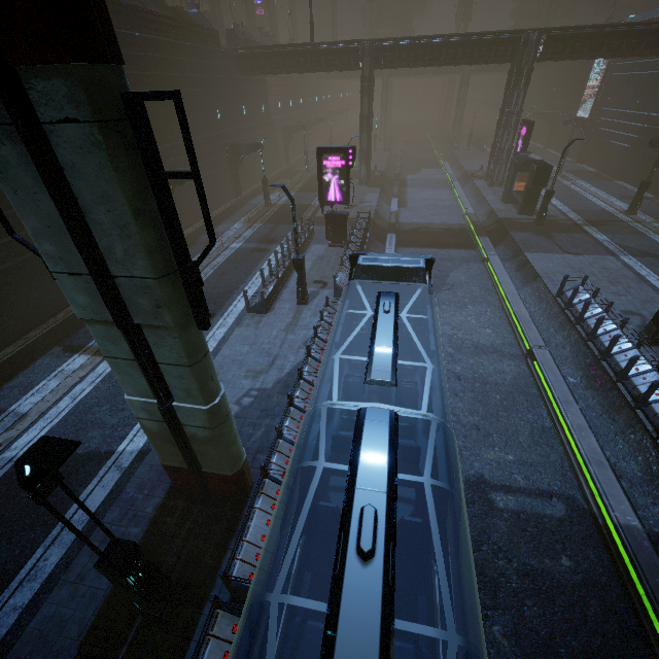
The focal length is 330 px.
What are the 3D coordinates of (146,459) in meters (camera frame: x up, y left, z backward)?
(-3.91, 5.49, -9.90)

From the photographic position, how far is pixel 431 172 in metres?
45.8

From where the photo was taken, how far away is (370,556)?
318 cm

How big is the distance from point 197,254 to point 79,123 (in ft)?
64.5

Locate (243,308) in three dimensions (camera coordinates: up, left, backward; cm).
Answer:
(107, 434, -1664)

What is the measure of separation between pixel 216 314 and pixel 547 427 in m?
14.6

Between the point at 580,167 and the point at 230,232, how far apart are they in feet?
141

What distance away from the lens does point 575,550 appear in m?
8.59

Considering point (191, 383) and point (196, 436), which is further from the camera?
point (196, 436)

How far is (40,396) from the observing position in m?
12.2

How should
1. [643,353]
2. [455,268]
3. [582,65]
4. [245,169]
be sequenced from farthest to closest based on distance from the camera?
1. [582,65]
2. [245,169]
3. [455,268]
4. [643,353]

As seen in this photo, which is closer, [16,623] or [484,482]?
[16,623]

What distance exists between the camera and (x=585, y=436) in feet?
34.4

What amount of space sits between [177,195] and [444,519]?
27194mm

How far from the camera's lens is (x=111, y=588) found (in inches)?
289

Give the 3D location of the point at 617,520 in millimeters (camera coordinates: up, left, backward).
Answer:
(-4900, -7383, -8453)

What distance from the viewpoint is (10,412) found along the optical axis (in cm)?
1158

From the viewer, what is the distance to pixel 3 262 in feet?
46.6

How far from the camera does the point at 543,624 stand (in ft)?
24.4

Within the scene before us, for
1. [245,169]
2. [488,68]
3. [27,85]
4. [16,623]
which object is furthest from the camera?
[488,68]

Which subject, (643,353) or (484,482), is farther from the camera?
(643,353)

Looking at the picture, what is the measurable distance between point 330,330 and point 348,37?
301 feet

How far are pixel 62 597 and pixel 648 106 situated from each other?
170ft
